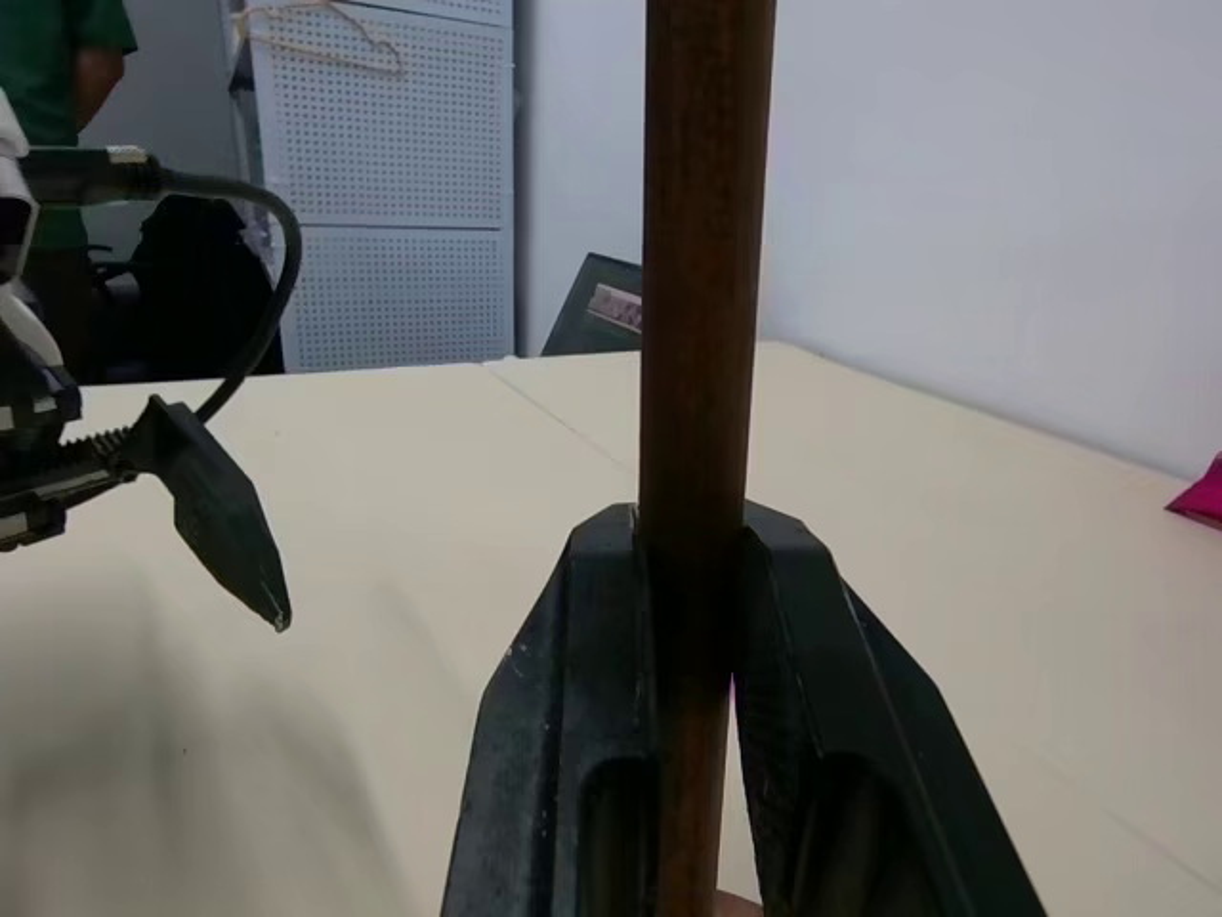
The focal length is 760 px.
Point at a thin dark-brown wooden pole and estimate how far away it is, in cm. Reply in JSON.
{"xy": [707, 46], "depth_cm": 6.8}
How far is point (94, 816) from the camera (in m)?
0.218
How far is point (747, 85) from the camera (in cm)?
6.9
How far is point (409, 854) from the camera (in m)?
0.213
